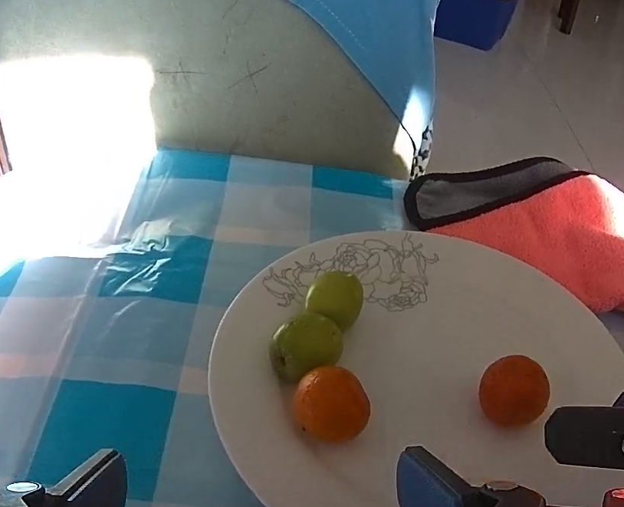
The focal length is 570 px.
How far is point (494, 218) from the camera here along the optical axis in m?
0.350

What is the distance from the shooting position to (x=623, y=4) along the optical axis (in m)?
2.921

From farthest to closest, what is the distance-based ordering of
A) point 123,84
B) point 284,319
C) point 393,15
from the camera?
point 123,84
point 393,15
point 284,319

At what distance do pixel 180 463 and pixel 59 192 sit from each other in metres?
0.227

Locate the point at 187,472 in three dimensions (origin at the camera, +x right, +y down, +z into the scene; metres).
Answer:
(-0.050, 0.088, 0.214)

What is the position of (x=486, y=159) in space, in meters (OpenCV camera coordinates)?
(0.364, -0.200, 1.149)

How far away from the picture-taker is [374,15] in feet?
1.104

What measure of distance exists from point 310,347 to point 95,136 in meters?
0.263

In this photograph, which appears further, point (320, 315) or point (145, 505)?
point (320, 315)

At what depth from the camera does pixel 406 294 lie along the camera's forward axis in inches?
11.96

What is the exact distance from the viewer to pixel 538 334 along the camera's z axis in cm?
28.2

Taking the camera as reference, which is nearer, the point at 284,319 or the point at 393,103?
the point at 284,319

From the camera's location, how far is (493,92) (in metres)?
1.438

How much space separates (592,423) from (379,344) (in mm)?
128

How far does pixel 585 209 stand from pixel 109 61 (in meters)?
0.335

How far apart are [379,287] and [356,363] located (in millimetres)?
56

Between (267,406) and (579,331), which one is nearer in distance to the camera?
(267,406)

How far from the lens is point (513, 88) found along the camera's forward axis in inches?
58.21

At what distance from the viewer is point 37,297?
0.945 feet

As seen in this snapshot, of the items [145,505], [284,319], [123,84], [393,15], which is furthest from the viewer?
[123,84]

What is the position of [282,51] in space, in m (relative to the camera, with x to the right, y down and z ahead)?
(-0.017, -0.132, 0.357)

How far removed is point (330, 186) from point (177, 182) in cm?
10.3

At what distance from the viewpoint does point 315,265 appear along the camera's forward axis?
0.304 meters
